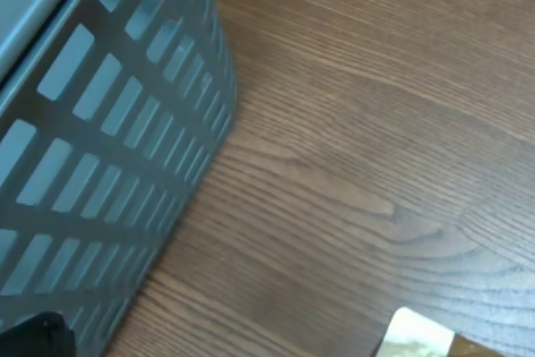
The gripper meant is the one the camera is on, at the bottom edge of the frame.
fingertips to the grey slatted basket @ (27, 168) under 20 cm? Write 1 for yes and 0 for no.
1
